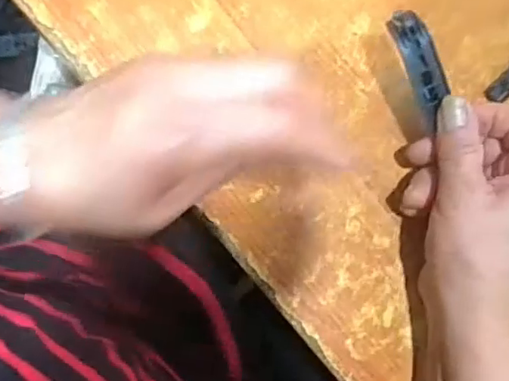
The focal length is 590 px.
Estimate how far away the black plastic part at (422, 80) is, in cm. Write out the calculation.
Endpoints: (392, 15), (436, 131)
Physical size: about 6.8 cm
Apparent size = sqrt((436 - 392)^2 + (131 - 15)^2) = 124 px
Depth = focal length * physical size / apparent size = 590 * 6.8 / 124 = 32.4 cm
